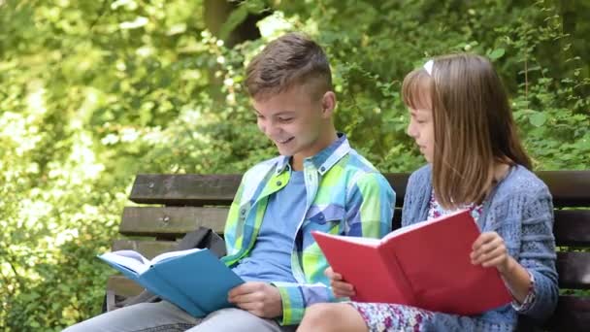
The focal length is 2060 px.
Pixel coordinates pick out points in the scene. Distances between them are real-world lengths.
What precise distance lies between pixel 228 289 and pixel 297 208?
2.12 feet

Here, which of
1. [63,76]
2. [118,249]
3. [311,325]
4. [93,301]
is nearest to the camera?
[311,325]

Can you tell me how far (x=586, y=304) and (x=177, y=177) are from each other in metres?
3.34

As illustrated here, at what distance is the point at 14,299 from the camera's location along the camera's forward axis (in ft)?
36.1

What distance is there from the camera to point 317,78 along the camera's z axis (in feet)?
21.8

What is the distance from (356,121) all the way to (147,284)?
17.7ft

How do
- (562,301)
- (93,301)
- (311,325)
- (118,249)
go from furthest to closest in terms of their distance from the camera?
(93,301) > (118,249) > (562,301) > (311,325)

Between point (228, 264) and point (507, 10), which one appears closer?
point (228, 264)

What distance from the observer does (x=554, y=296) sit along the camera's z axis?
5441 millimetres

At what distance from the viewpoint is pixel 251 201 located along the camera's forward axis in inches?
270

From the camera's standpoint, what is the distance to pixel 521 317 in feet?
18.5

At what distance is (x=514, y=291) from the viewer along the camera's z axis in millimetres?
5286

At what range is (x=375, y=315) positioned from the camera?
16.8 feet

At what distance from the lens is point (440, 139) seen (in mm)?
5669

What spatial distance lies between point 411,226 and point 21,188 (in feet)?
27.4

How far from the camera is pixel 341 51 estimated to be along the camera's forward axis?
488 inches

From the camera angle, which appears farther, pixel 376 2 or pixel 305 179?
pixel 376 2

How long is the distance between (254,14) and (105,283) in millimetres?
3874

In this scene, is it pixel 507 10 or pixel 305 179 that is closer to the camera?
pixel 305 179

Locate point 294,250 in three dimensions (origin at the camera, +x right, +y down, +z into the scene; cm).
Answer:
(0, 27, 645)

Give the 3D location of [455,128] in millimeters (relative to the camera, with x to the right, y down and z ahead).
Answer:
(439, -102, 5636)

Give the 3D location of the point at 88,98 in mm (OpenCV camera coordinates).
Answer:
(-1822, -596, 18234)

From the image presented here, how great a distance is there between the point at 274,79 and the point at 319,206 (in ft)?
1.39
